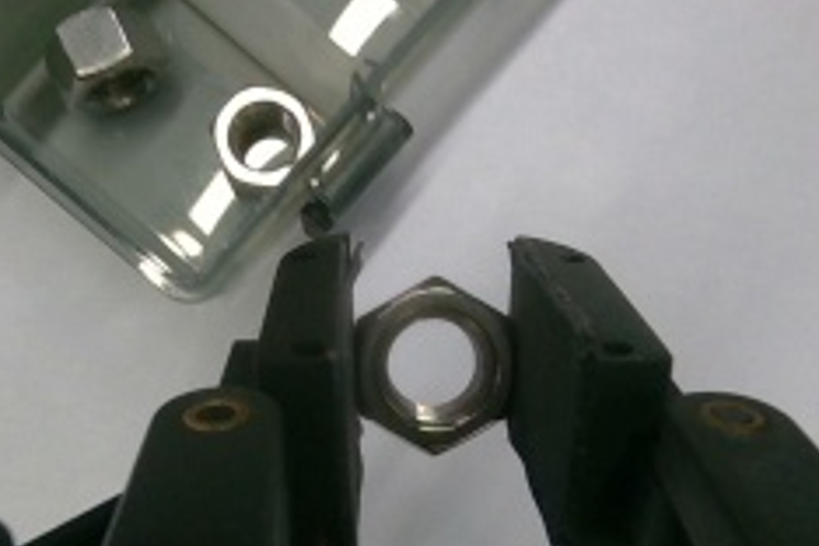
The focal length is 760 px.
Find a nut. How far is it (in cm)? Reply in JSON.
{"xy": [106, 57], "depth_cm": 14.8}
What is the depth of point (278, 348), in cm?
8.8
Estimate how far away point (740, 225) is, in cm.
17.9
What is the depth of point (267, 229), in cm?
13.8
